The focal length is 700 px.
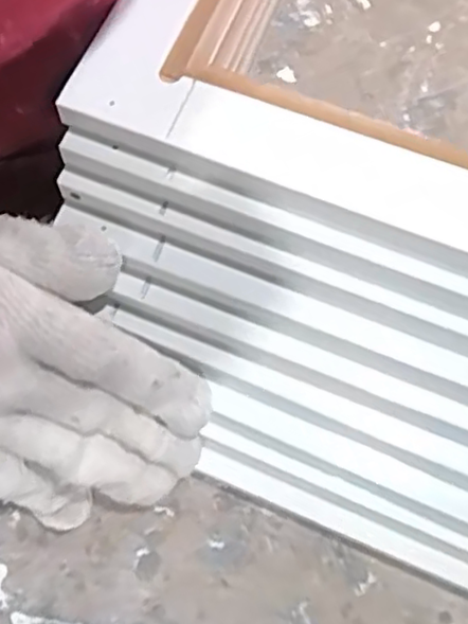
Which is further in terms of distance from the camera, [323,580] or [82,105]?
[323,580]

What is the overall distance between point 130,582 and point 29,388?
94 millimetres

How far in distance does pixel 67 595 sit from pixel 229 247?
5.95 inches

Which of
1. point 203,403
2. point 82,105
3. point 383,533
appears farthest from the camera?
point 383,533

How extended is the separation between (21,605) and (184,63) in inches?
8.42

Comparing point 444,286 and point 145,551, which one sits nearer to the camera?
point 444,286

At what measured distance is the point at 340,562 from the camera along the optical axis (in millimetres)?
295

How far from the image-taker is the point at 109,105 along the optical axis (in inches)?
8.97

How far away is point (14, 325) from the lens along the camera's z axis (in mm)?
233

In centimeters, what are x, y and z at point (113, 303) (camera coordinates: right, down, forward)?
(-4.7, -0.4, 26.8)

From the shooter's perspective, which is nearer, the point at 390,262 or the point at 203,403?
the point at 390,262

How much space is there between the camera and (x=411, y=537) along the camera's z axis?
0.929 feet

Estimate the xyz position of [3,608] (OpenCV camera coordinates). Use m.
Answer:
(-0.089, 0.112, 0.280)

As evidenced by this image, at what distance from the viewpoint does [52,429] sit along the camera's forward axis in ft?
0.85

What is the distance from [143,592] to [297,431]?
0.284 ft

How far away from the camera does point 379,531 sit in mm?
286

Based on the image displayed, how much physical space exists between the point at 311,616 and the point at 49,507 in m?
0.11

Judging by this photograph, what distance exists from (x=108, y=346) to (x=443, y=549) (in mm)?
143

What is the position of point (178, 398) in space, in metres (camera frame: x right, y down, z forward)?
(-0.020, 0.030, 0.254)

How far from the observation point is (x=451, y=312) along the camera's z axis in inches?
9.25

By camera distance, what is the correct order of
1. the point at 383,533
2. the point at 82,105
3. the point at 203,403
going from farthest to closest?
the point at 383,533 → the point at 203,403 → the point at 82,105

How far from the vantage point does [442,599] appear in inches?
11.52

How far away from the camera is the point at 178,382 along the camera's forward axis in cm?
25.3
